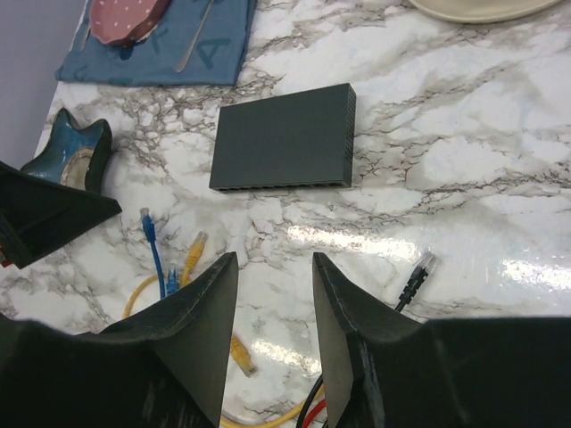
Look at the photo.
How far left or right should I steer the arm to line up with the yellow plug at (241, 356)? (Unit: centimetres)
4.0 centimetres to the left.
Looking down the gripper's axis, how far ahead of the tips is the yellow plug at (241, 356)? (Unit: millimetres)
37 millimetres.
